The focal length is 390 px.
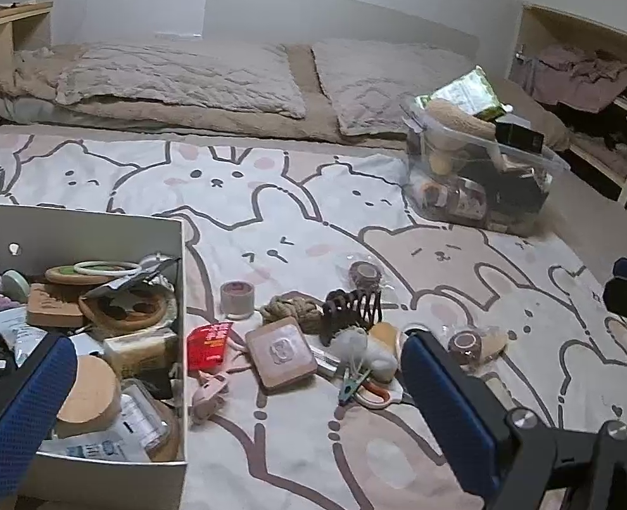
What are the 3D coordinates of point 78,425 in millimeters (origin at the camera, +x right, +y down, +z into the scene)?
(-179, 143, 249)

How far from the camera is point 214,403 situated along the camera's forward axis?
1.234ft

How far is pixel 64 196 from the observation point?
0.58 meters

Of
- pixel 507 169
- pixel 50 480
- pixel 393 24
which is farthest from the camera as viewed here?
pixel 393 24

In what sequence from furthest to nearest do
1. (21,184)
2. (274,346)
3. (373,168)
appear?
1. (373,168)
2. (21,184)
3. (274,346)

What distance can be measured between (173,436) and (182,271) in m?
0.17

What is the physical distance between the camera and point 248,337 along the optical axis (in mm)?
441

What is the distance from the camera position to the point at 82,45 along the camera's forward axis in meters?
0.94

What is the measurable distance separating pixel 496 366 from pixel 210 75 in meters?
0.95

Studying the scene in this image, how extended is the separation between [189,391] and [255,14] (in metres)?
1.26

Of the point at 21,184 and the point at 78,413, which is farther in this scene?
the point at 21,184

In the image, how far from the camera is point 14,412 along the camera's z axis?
64 mm

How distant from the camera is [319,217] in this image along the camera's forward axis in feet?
2.39

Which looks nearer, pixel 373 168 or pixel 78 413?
pixel 78 413

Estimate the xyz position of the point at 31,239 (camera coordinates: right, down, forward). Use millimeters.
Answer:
(-351, -14, 397)

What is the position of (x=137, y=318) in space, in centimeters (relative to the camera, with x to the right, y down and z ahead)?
(-17.6, 6.8, 36.5)

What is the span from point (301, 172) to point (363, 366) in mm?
520

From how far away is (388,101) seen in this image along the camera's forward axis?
1.09 meters

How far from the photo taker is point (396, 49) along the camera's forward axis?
1230 mm

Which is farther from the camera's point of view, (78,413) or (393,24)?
(393,24)

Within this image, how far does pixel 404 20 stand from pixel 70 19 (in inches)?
49.66

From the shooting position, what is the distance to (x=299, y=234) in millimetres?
671

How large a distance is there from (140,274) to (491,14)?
1781 mm
